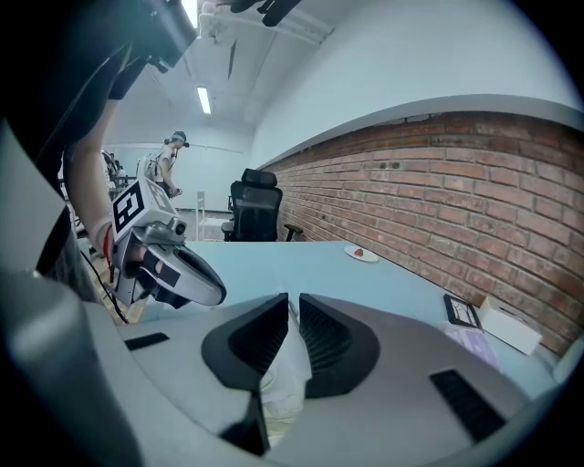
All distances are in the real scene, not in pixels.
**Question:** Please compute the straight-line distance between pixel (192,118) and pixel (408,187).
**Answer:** They're about 5.32 meters apart.

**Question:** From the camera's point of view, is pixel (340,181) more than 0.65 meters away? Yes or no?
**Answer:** yes

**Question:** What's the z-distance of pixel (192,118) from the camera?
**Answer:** Close to 2.90 meters.

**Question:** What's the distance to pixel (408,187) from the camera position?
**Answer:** Looks like 0.48 meters.

